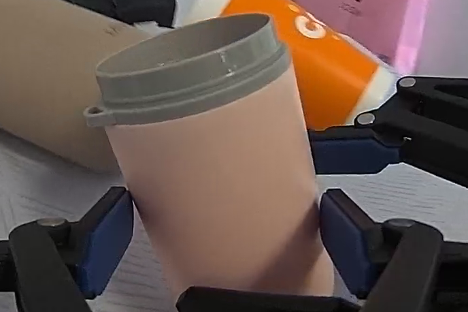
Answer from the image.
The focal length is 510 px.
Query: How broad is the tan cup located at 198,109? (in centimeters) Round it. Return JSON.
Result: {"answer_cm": 5}
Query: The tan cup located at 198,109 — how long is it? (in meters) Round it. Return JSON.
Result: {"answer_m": 0.08}
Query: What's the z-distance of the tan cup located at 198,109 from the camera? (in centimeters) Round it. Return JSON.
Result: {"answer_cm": 13}
